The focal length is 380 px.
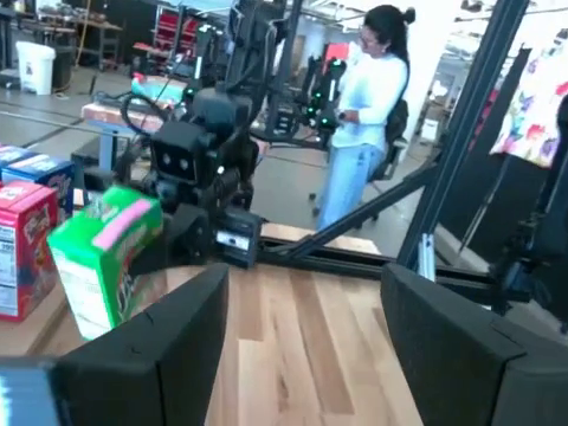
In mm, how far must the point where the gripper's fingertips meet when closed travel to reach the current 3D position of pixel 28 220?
346

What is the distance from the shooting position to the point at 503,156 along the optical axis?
9.983ft

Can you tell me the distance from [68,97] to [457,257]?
15.810 ft

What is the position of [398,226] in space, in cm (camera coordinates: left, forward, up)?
(-97.8, 330.4, -11.6)

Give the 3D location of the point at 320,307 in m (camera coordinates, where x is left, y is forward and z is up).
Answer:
(-0.057, 0.603, -0.148)

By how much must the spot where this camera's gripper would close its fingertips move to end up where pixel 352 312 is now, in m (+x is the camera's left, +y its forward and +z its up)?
(-0.100, 0.500, -0.139)

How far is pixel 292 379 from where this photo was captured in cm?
45.4

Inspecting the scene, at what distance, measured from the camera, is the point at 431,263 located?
0.677 meters

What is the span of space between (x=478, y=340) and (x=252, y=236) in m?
0.287

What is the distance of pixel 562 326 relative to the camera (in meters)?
2.332

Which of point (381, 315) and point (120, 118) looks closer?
point (381, 315)

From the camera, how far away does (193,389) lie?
0.073 meters

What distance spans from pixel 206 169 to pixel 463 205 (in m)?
3.447

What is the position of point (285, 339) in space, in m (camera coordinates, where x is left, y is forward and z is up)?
(-0.002, 0.516, -0.170)

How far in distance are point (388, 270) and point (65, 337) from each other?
444 mm

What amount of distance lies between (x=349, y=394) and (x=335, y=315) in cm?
15.2

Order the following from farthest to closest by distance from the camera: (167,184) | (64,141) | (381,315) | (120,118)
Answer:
(64,141) > (120,118) > (381,315) > (167,184)

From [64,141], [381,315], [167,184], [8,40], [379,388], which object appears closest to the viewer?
[167,184]

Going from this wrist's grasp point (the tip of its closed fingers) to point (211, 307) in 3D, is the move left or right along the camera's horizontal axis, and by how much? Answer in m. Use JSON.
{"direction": "left", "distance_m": 0.023}

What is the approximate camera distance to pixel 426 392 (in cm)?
8.2

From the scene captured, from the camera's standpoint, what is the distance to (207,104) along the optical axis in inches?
15.25

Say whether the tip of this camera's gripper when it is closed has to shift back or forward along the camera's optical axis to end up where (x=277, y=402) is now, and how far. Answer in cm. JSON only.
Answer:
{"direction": "forward", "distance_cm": 30.6}

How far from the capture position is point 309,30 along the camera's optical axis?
3.782 metres

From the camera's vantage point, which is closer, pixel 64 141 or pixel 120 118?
pixel 120 118

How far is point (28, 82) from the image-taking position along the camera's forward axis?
4.518 m

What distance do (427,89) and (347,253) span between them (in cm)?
413.5

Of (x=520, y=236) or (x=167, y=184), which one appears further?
(x=520, y=236)
